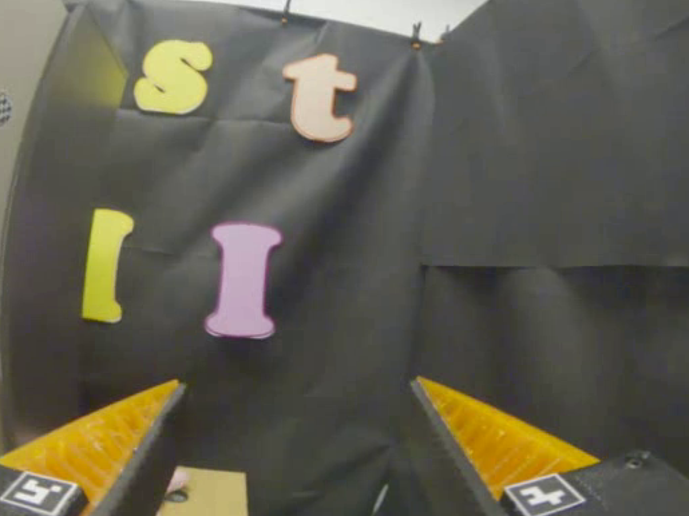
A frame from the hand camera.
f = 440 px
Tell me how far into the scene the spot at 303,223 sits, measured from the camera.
Depth: 1.027 m.
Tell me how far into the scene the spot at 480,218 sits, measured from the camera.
Depth: 0.892 m.
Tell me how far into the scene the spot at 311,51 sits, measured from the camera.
Depth: 1.056 m.
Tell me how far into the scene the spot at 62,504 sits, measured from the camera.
Depth: 0.062 m.
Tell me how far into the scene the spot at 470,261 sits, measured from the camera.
Depth: 0.910 m.
